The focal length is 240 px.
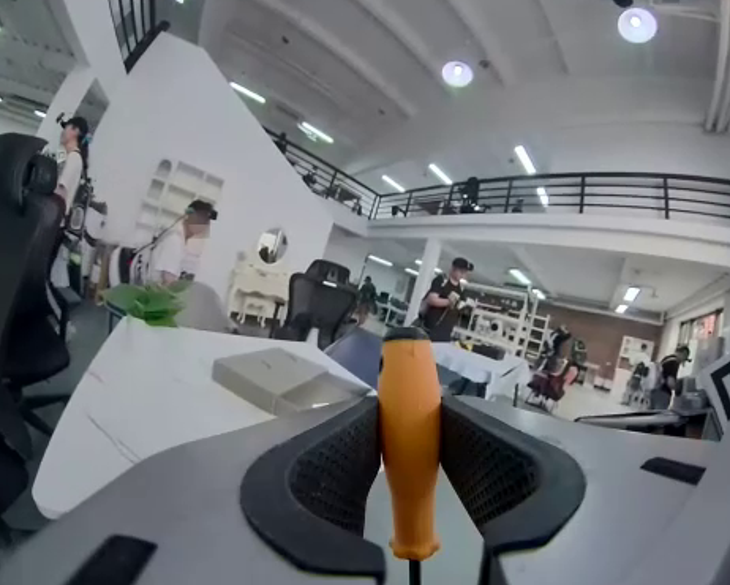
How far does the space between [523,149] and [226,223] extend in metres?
6.309

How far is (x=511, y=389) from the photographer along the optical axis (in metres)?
1.558

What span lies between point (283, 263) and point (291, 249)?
0.264m

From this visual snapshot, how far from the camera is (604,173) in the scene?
7.358 ft

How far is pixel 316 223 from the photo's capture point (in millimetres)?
4052

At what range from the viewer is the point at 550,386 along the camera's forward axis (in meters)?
2.904

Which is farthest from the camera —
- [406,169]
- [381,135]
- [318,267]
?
[406,169]

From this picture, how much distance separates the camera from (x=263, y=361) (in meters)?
0.596

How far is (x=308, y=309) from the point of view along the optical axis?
1781 millimetres

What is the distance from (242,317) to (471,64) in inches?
242.19

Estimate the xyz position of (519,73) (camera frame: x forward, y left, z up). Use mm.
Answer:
(2969, -2795, 4272)

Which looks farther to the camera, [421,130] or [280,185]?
[421,130]

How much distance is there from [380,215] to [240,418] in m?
6.466

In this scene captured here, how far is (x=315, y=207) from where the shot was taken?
3.979 m

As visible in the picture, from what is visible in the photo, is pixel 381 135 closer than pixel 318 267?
No

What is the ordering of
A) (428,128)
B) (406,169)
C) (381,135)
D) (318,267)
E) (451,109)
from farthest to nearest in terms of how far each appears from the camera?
(406,169) > (381,135) > (428,128) > (451,109) > (318,267)

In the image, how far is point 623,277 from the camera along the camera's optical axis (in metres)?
2.768

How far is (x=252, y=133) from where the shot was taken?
3065mm

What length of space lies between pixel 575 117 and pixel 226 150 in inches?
229.41

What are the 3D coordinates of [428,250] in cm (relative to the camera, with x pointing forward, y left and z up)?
(443.5, -122.1, 81.0)

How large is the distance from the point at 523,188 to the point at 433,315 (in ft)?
10.074

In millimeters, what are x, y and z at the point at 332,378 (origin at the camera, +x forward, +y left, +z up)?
(653, 93, -238)

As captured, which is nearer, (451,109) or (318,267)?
(318,267)
